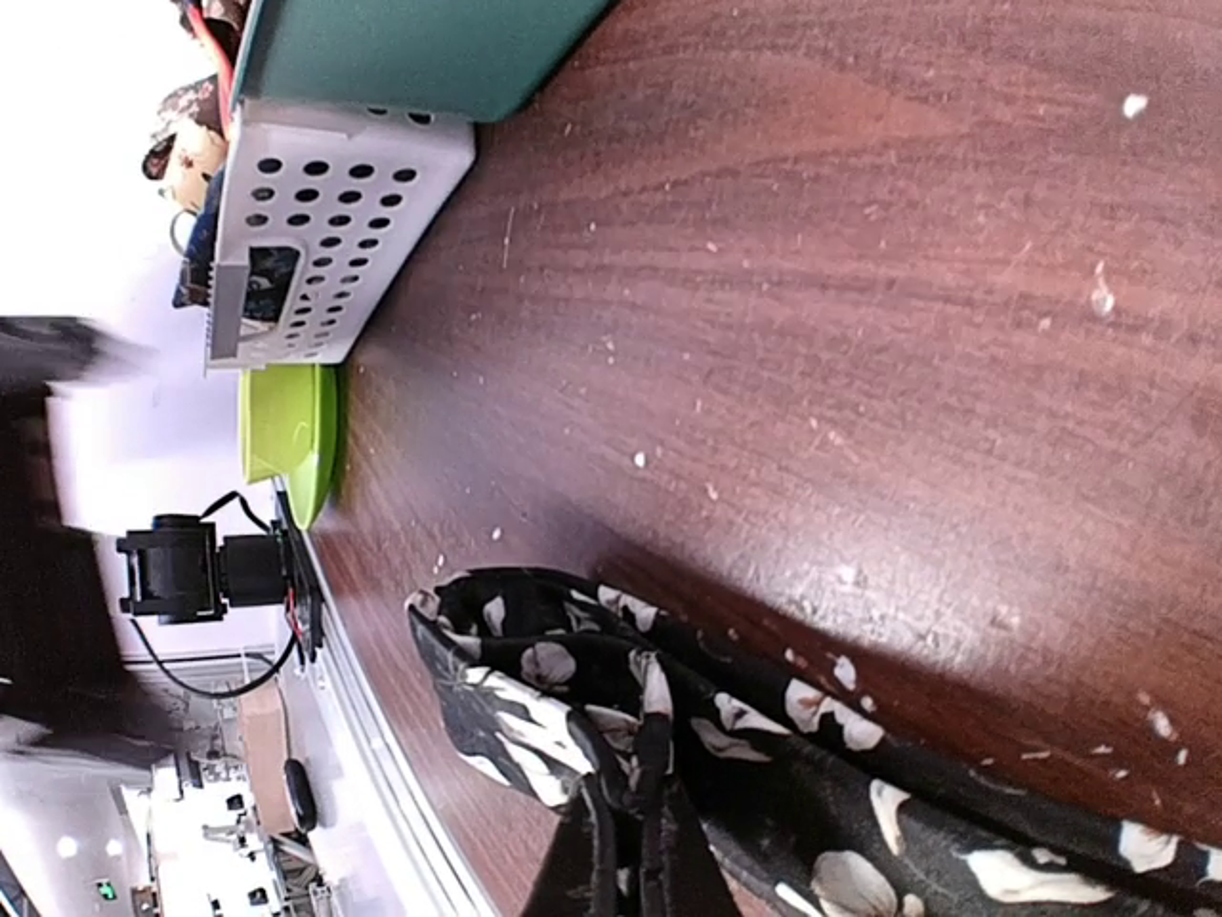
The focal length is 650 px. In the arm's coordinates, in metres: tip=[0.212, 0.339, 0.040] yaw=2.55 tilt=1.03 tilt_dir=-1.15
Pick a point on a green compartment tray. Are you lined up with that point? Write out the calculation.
Green compartment tray: at (468, 58)
Going straight down, the gripper lands at: (699, 777)
Gap right in the picture ≈ -0.054 m
Gap up in the picture ≈ 0.159 m
Picture right, in the arm's axes = (cos(yaw), sin(yaw)) = (cos(2.55), sin(2.55)) = (-0.830, 0.558)
Picture up, in the arm's axes = (-sin(yaw), cos(yaw)) = (-0.558, -0.830)
Move = gap right · picture right + gap up · picture up = -0.054 · (-0.830, 0.558) + 0.159 · (-0.558, -0.830) = (-0.044, -0.162) m
Goal = tip + move = (0.212, 0.339) + (-0.044, -0.162) = (0.168, 0.177) m
Distance to move = √((-0.044)² + (-0.162)²) = 0.168 m
Lined up (within 0.02 m)? 0.168 ≥ 0.02, so no
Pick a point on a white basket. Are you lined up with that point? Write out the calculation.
White basket: at (340, 186)
Going straight down, the gripper lands at: (699, 777)
Gap right in the picture ≈ -0.126 m
Gap up in the picture ≈ 0.152 m
Picture right, in the arm's axes = (cos(yaw), sin(yaw)) = (cos(2.55), sin(2.55)) = (-0.830, 0.558)
Picture up, in the arm's axes = (-sin(yaw), cos(yaw)) = (-0.558, -0.830)
Move = gap right · picture right + gap up · picture up = -0.126 · (-0.830, 0.558) + 0.152 · (-0.558, -0.830) = (0.020, -0.196) m
Goal = tip + move = (0.212, 0.339) + (0.020, -0.196) = (0.232, 0.143) m
Distance to move = √(0.020² + (-0.196)²) = 0.197 m
Lined up (within 0.02 m)? 0.197 ≥ 0.02, so no
